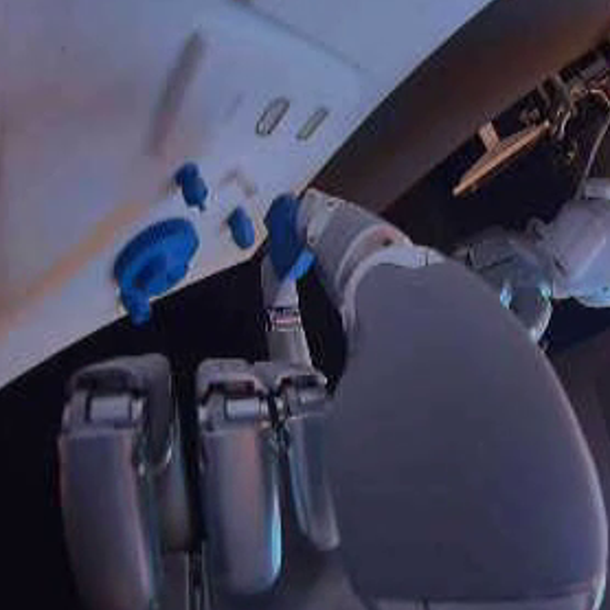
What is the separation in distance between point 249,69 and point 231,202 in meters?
0.111

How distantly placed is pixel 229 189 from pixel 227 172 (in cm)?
2.1

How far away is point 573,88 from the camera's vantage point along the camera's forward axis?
741 mm

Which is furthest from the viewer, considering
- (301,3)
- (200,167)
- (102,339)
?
(102,339)

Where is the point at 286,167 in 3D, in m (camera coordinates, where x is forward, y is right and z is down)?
(0.227, -0.016, -0.087)

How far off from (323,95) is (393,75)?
6.4cm

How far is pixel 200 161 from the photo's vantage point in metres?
0.155

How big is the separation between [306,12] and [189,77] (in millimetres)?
51

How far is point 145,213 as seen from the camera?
159 millimetres

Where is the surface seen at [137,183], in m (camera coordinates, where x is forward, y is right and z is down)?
(0.134, -0.085, -0.049)

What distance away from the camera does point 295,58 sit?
0.403 ft

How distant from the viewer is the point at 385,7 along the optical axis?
117mm

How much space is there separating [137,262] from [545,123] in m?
1.562

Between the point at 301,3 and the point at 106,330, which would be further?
the point at 106,330

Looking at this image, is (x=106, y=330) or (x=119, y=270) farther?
(x=106, y=330)

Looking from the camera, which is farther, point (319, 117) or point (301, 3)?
point (319, 117)

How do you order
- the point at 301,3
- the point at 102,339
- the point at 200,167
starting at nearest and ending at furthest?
the point at 301,3, the point at 200,167, the point at 102,339

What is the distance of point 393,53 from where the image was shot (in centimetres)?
15.8

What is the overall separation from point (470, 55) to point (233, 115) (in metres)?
0.218

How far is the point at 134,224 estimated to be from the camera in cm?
16.0

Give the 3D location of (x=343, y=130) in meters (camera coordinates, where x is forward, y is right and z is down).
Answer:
(0.222, 0.028, -0.113)

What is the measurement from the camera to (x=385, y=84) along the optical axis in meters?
0.188

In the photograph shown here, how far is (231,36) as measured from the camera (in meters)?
0.095
